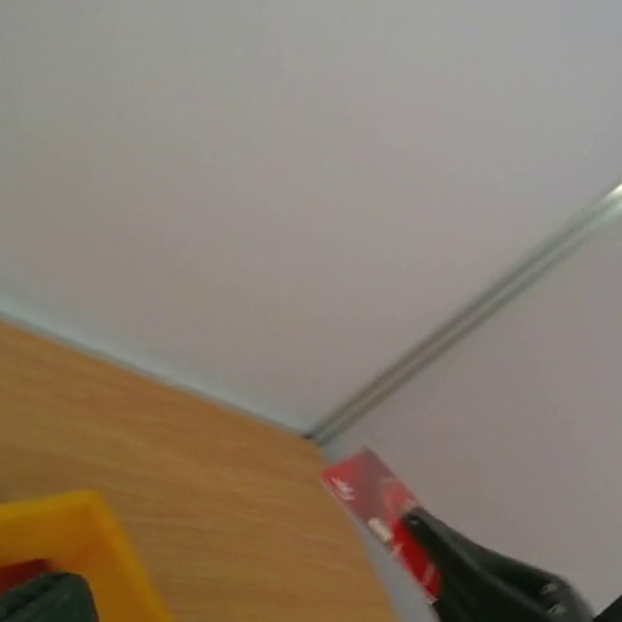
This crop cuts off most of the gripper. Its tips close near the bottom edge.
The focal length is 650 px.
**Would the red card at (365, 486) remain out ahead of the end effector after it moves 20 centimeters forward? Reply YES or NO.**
NO

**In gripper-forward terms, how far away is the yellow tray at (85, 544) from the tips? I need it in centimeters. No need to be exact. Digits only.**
27

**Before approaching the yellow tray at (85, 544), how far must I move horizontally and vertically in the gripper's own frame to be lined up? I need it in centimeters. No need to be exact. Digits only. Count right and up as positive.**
[-21, -22]

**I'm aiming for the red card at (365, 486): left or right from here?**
left

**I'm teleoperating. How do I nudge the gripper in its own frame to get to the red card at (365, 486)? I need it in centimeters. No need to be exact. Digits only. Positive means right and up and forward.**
[-1, -7, 13]

